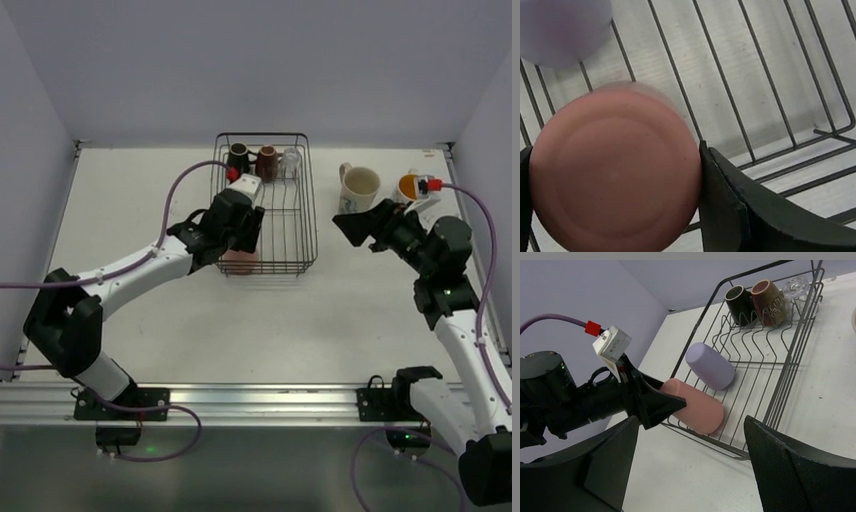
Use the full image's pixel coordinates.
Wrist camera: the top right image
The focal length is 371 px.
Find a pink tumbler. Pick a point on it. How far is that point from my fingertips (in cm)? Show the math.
Where the fingertips would meet: at (619, 174), depth ≈ 14.8 cm
Pink tumbler: at (616, 186), depth ≈ 12.1 cm
Forward = object depth - fingertip depth = 12.1 - 14.8 = -2.7 cm
Right of the fingertips ≈ 0.0 cm
Down from the fingertips ≈ 0.0 cm
Straight-line distance = sqrt(forward^2 + right^2 + down^2) = sqrt((-2.7)^2 + 0.0^2 + 0.0^2) = 2.7 cm
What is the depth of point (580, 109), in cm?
12.1
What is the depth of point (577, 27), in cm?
19.9
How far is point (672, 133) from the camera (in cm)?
12.2
